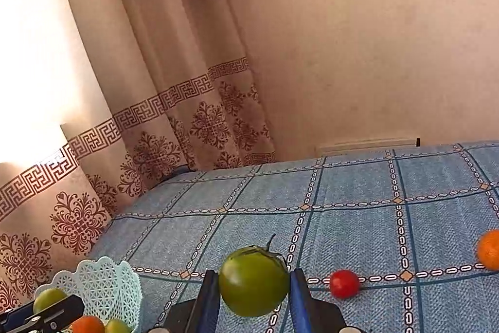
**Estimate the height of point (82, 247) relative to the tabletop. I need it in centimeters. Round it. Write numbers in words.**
Zero centimetres

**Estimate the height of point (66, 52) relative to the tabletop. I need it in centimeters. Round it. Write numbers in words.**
Thirty-four centimetres

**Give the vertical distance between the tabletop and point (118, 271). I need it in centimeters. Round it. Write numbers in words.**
Four centimetres

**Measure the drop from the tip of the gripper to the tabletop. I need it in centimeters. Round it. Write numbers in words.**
Fourteen centimetres

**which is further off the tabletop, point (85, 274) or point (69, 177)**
Point (69, 177)

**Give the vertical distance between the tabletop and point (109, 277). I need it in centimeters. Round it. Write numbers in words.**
Three centimetres

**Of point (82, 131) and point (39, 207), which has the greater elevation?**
Point (82, 131)

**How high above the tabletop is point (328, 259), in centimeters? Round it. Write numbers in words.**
Zero centimetres

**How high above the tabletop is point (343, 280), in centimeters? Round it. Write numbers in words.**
Two centimetres

